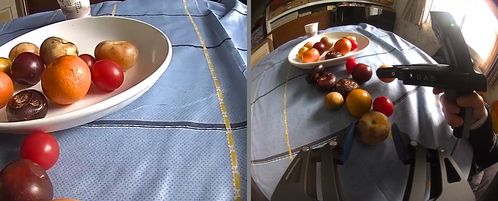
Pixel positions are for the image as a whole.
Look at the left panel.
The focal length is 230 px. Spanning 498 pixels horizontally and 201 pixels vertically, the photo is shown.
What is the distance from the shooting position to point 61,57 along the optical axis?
0.674 ft

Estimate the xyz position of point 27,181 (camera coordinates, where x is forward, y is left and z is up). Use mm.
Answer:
(122, 57, -47)

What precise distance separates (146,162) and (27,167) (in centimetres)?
8.6

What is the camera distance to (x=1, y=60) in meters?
0.256

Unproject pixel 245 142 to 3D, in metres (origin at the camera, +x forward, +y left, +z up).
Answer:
(0.171, -0.102, -0.027)

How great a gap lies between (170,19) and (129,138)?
318 millimetres

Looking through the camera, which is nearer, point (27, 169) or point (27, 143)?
point (27, 169)

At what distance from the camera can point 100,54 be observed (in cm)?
23.8

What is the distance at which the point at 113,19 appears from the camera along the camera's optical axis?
33.8 centimetres

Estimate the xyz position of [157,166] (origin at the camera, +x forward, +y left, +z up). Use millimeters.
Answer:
(164, -26, -47)

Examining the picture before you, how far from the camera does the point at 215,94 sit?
22.8 centimetres

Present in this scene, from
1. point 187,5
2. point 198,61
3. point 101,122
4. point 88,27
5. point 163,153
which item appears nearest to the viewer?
point 163,153

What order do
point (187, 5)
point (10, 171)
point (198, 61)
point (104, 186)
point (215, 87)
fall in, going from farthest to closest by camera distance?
point (187, 5)
point (198, 61)
point (215, 87)
point (104, 186)
point (10, 171)

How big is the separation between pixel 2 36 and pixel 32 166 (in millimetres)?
473

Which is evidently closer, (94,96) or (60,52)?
(94,96)

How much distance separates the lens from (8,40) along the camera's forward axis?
462 millimetres

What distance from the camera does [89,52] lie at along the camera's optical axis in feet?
1.031

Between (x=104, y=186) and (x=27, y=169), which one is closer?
(x=27, y=169)

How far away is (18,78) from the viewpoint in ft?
0.788

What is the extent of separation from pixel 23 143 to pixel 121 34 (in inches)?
8.85

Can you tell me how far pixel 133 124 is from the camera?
0.661 ft

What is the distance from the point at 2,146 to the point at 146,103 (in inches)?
5.63

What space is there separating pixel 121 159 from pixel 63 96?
74 millimetres
